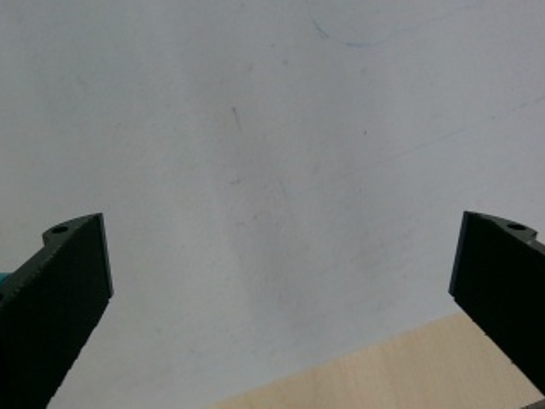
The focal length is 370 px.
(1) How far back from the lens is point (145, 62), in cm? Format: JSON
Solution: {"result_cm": 21.5}
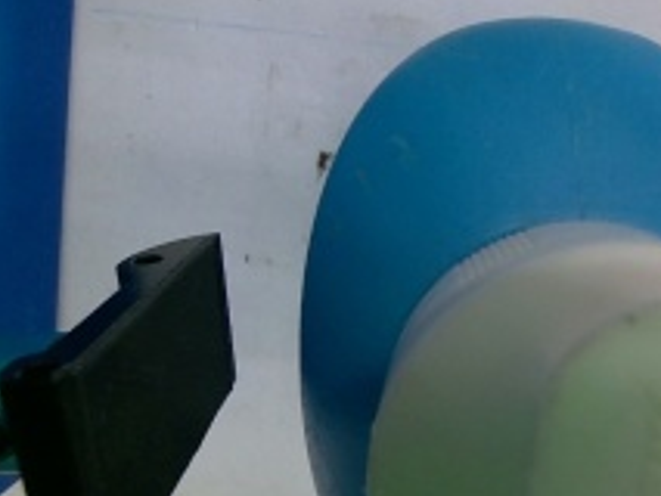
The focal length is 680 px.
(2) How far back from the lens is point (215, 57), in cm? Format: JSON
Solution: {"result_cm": 22.8}
